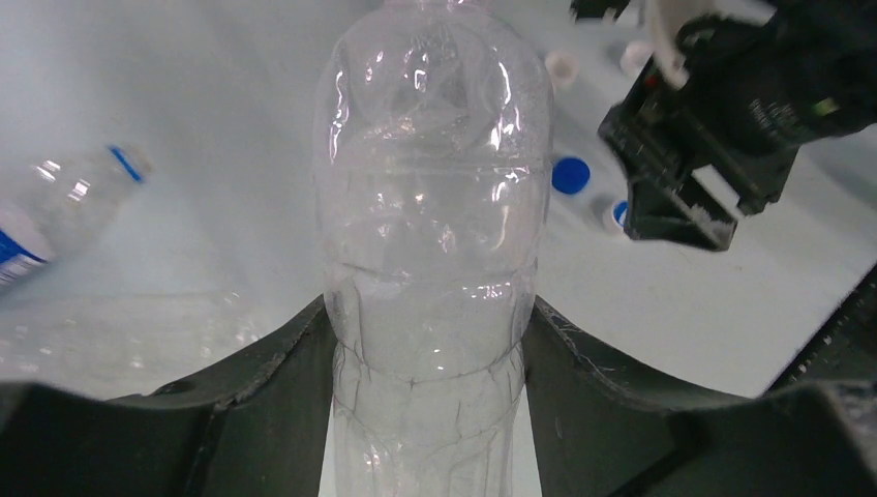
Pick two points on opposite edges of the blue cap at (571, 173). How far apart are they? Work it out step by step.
Actual size ≈ 3.0 cm
Edge pixels: (571, 157), (571, 194)
Size in pixels = 194 - 157 = 37 px
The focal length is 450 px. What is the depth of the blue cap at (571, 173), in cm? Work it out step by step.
Depth = focal length × actual size / size in pixels = 450 × 3.0 / 37 = 36.5 cm
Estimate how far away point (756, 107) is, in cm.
20.1
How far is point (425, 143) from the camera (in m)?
0.089
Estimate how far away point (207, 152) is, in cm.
36.0
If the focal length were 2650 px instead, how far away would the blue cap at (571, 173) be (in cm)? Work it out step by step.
Depth = focal length × actual size / size in pixels = 2650 × 3.0 / 37 = 214.9 cm
